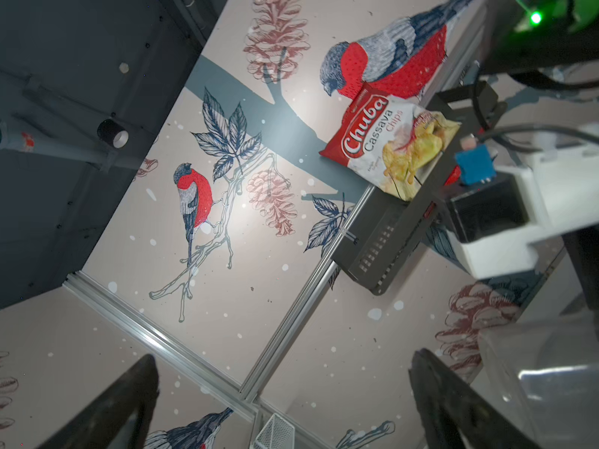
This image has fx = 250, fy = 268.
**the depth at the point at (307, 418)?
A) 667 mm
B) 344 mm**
A) 667 mm

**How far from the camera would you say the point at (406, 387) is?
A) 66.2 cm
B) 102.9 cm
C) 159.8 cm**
A) 66.2 cm

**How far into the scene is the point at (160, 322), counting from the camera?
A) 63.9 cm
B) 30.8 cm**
A) 63.9 cm

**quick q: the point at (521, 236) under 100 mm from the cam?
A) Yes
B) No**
B) No

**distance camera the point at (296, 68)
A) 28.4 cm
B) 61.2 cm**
B) 61.2 cm

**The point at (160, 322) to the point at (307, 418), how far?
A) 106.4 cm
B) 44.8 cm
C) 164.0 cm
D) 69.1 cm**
B) 44.8 cm

